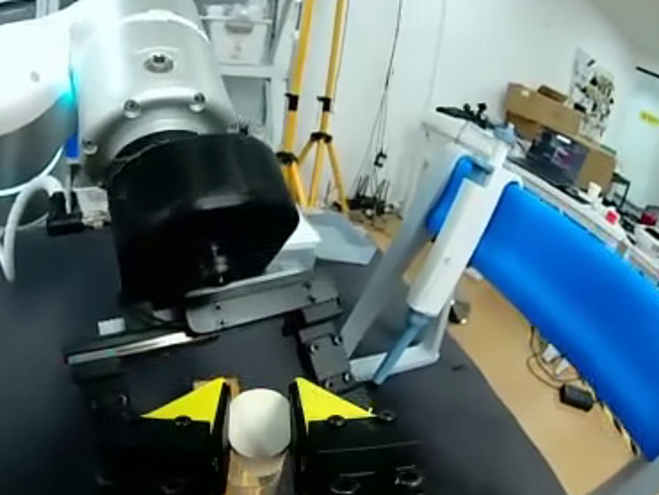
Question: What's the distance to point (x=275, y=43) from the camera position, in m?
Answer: approximately 1.89 metres

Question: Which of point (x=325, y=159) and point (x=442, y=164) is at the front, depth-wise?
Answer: point (x=442, y=164)

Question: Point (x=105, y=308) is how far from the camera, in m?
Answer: approximately 0.42 metres

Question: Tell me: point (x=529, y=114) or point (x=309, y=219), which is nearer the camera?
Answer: point (x=309, y=219)

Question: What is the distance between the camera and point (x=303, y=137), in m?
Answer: approximately 2.35 metres

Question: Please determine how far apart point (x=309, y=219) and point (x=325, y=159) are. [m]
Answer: approximately 1.84 metres

